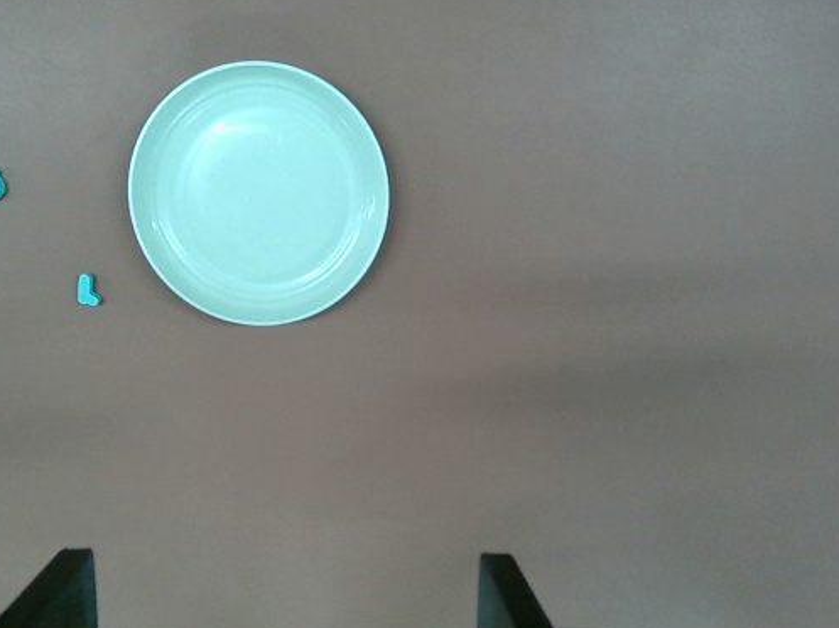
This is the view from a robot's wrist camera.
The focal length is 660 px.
Q: Should the jaws be shifted right to match up with the green plate near (x=259, y=194)? (Y/N)
A: N
Q: How far is it, along the gripper's heading, from the fingertips to the green plate near (x=259, y=194)?
A: 37.3 centimeters
